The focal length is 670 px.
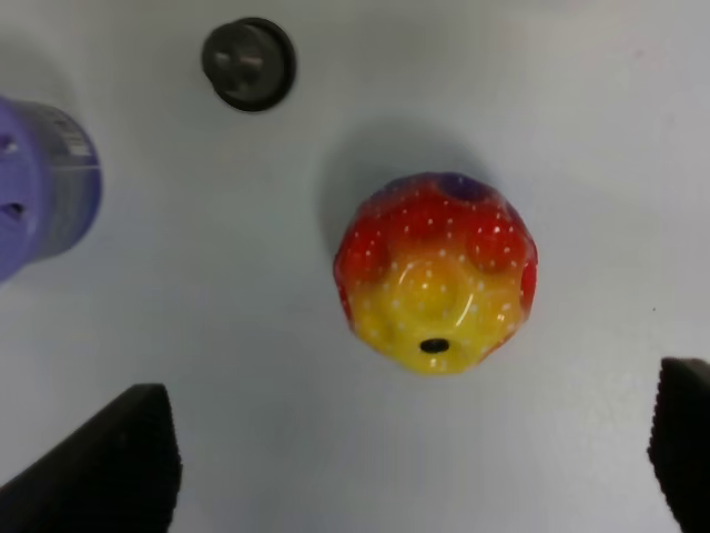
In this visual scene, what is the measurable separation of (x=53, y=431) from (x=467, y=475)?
0.175 m

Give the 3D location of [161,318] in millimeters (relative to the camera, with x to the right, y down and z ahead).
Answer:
(-79, 20, 278)

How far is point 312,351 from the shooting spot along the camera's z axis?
10.72 inches

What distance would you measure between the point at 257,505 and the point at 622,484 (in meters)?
0.147

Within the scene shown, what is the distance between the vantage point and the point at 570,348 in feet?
0.860

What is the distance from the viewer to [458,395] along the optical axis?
26.8 cm

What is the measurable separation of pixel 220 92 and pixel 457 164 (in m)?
0.095

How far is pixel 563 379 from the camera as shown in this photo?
263 millimetres

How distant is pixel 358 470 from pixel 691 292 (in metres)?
0.147

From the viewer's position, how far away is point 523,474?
268 millimetres

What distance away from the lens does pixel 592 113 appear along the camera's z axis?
0.254 metres

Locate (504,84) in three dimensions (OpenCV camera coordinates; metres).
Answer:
(0.058, -0.071, 0.257)

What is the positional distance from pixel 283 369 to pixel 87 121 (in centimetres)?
12.8

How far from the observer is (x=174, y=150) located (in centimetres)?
27.1

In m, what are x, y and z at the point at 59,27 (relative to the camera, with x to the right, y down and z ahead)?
(-0.118, -0.098, 0.273)

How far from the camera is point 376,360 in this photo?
0.270 m

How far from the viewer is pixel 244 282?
273 millimetres
